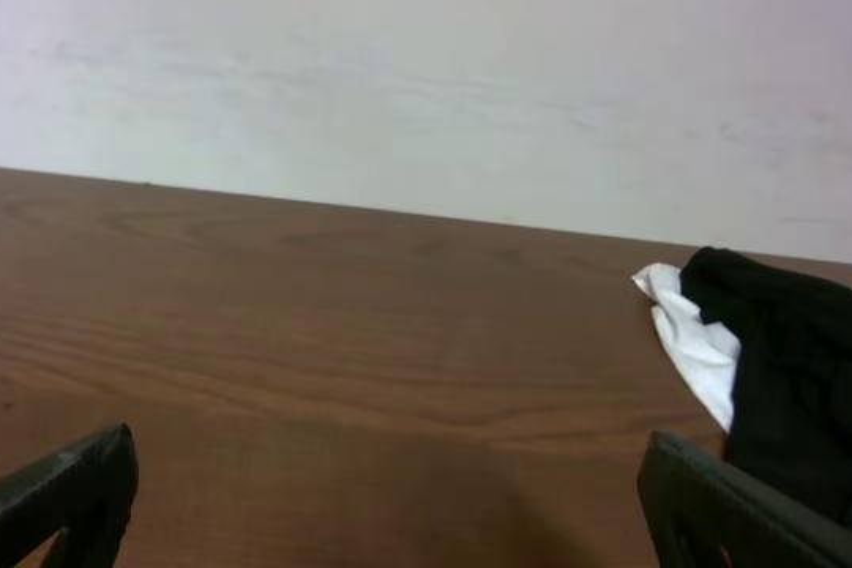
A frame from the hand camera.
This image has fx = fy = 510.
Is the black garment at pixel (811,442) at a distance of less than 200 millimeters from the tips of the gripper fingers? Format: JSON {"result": false}
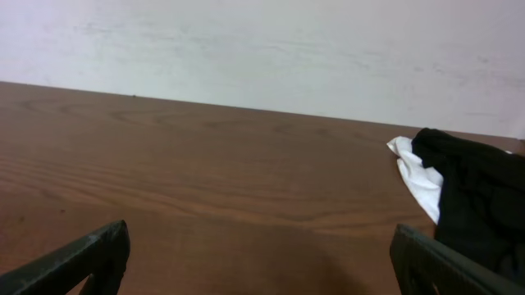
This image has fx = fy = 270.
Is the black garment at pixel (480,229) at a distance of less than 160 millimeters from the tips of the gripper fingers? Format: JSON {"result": false}
